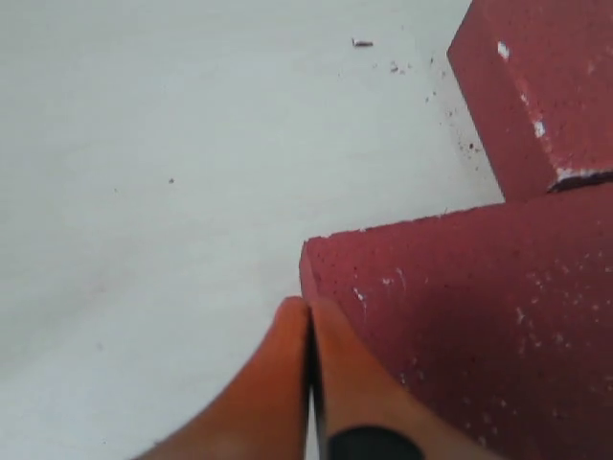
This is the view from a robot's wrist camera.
Input: left or right of the jaws: the red brick at column 482, row 306
Output: right
Input: Depth estimate for the red brick at column 482, row 306, please. [m] Round it.
Output: 0.21
